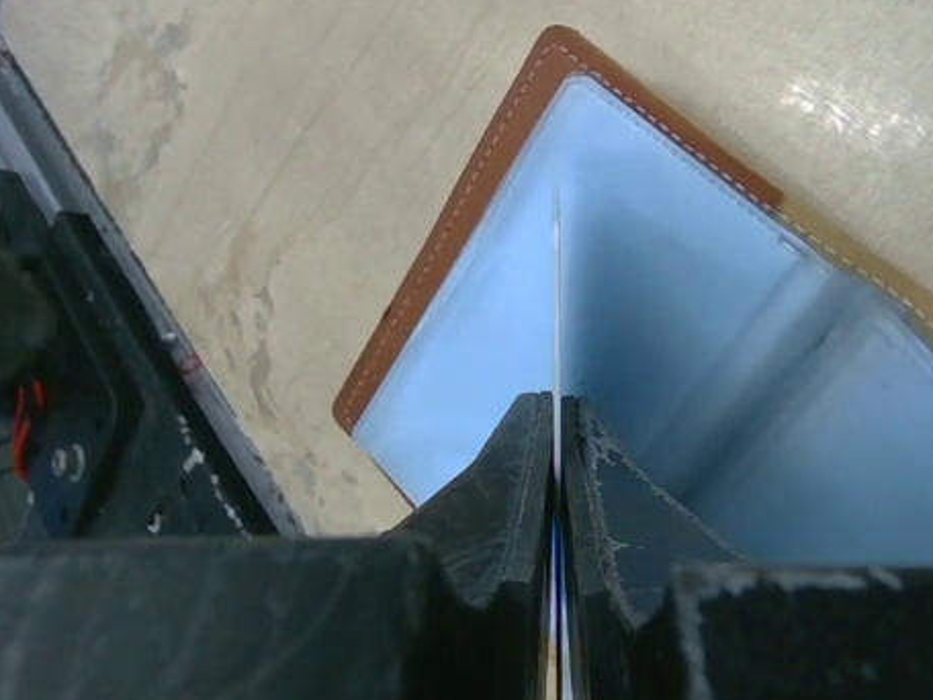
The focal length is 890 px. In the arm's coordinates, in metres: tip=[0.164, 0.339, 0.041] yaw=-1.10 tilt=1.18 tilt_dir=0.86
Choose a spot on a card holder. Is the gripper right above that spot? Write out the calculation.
Card holder: at (833, 377)
Going straight down, the gripper lands at: (559, 423)
Gap right in the image ≈ 0.041 m
Gap up in the image ≈ 0.006 m
Image right, in the arm's axes = (cos(yaw), sin(yaw)) = (cos(-1.10), sin(-1.10)) = (0.454, -0.891)
Image up, in the arm's axes = (-sin(yaw), cos(yaw)) = (0.891, 0.454)
Move = gap right × image right + gap up × image up = 0.041 × (0.454, -0.891) + 0.006 × (0.891, 0.454) = (0.024, -0.034) m
Target = tip + move = (0.164, 0.339) + (0.024, -0.034) = (0.188, 0.305) m
Distance to move = √(0.024² + (-0.034)²) = 0.042 m
Lined up (within 0.02 m)? 0.042 ≥ 0.02, so no
